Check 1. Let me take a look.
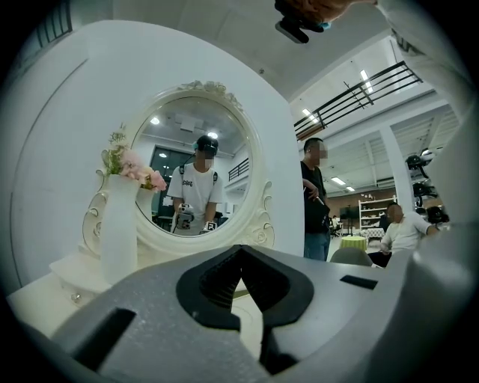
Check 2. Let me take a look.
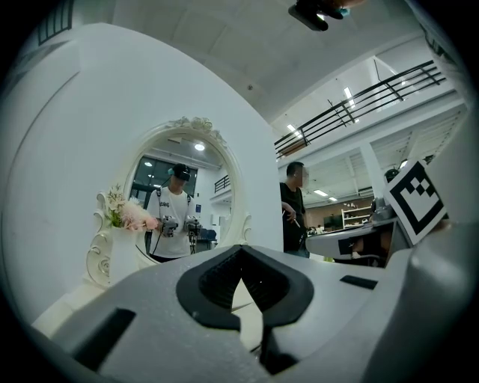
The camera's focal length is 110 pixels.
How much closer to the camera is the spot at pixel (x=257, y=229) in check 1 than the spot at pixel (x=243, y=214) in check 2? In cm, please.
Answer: 11.1 centimetres.
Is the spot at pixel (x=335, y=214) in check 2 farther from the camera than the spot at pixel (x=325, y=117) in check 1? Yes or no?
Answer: Yes.
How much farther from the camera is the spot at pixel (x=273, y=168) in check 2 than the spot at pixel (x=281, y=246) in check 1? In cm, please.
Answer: 34.2 centimetres.
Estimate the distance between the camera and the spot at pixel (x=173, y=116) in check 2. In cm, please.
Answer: ~41.2 centimetres.
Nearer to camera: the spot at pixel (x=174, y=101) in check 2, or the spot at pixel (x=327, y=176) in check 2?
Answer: The spot at pixel (x=174, y=101) in check 2.
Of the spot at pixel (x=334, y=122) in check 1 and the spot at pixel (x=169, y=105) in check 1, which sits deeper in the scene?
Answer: The spot at pixel (x=334, y=122) in check 1.
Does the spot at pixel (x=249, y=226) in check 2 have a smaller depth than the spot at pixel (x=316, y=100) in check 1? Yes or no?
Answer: Yes.
